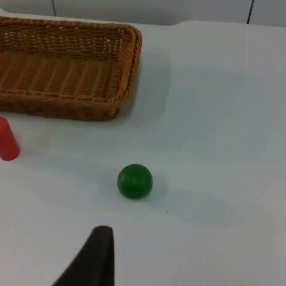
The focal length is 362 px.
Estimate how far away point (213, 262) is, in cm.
40.6
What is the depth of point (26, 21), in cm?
62.6
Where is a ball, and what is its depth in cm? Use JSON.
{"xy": [135, 180], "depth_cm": 43.6}
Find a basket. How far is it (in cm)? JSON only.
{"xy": [47, 68], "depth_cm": 62.6}
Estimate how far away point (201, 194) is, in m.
0.463
